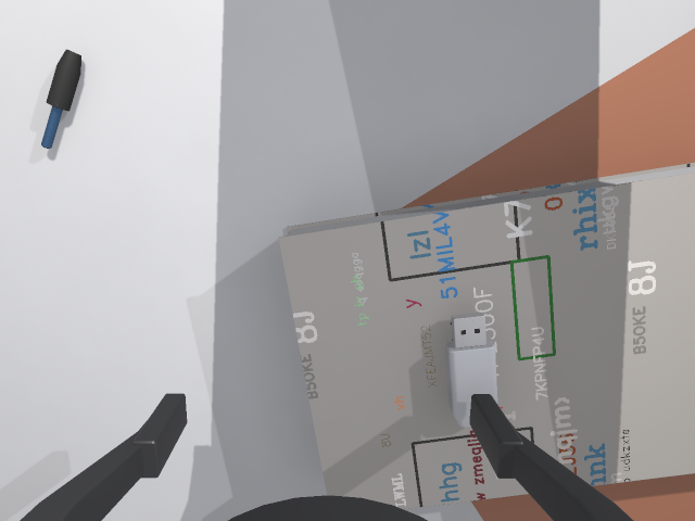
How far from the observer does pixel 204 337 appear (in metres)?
0.216

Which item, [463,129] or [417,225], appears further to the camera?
[463,129]

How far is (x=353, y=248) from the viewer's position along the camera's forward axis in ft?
0.584

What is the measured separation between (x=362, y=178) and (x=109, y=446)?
7.16 inches

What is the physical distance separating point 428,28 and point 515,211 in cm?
8.2

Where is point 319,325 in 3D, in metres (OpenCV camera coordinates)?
(-0.011, 0.026, 0.185)

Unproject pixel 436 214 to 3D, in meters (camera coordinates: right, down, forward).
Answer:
(0.033, -0.017, 0.176)

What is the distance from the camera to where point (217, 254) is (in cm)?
20.7

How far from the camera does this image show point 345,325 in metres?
0.185

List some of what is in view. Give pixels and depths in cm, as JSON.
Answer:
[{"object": "plug", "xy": [469, 365], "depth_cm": 17.9}, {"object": "book", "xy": [571, 321], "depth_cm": 18.6}]

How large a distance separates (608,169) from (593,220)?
1.54 inches

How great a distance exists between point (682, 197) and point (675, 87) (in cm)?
5.2

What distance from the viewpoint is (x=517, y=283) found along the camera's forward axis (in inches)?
7.17

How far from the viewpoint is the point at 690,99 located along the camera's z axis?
0.196 m

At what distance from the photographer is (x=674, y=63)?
0.193 metres

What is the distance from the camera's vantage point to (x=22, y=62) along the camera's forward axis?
188 mm
